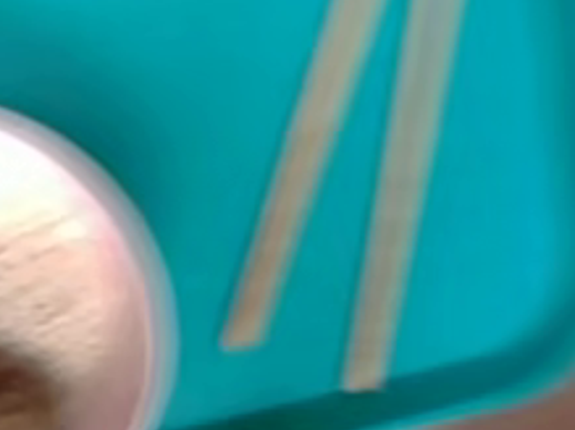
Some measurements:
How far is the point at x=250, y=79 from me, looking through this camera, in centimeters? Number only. 26.3
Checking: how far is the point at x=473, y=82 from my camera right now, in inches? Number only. 10.9
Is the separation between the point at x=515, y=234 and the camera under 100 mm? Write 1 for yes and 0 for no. 0
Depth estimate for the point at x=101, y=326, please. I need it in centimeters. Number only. 25.4
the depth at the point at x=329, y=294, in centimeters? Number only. 27.8
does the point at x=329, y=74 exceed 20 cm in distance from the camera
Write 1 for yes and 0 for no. 1
